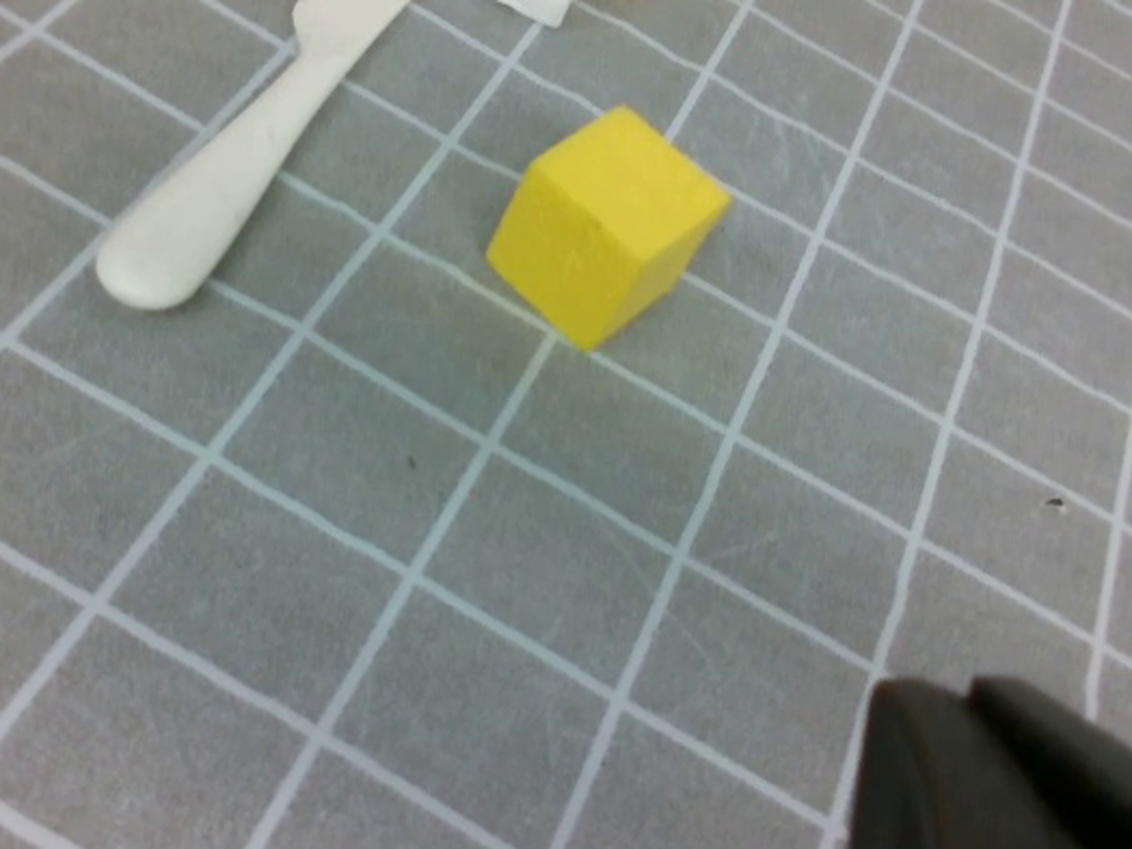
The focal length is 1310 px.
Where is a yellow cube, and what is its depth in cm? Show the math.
Pixel: (610, 212)
Opposite edges: (534, 303), (671, 147)
Span in the image = sqrt((671 - 534)**2 + (303 - 147)**2) = 208 px
Physical span ~ 4.7 cm
Depth = focal length * physical span / span in the image = 1310 * 4.7 / 208 = 29.6 cm
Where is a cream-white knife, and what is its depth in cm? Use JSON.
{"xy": [160, 253], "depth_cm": 28.1}
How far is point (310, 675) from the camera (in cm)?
24.9
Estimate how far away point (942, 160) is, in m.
0.39
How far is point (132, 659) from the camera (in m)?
0.24
